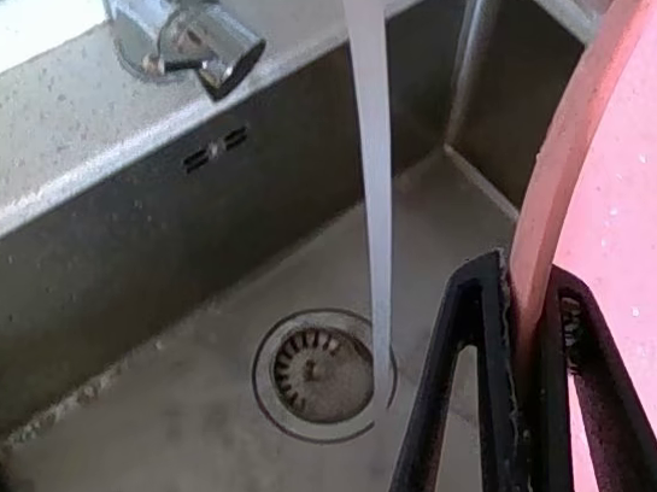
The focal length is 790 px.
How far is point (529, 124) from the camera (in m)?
0.68
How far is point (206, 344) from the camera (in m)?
0.65
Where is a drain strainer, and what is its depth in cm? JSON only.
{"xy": [315, 352], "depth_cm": 66.0}
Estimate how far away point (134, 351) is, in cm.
63.2
